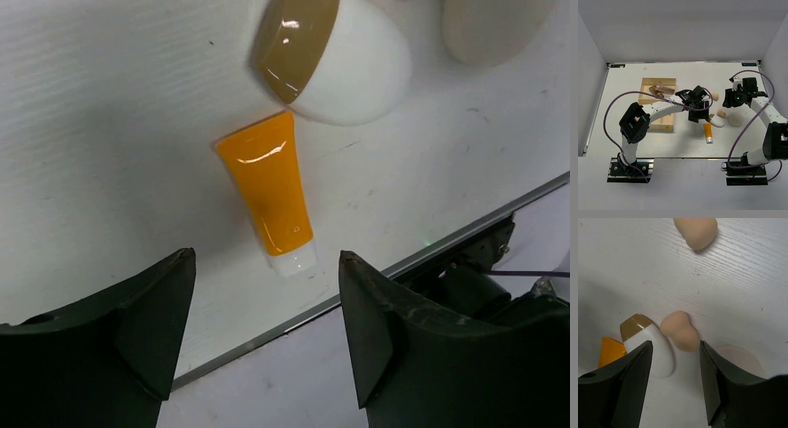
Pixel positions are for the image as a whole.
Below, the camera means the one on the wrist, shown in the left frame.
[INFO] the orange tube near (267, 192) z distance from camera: 20.7 cm.
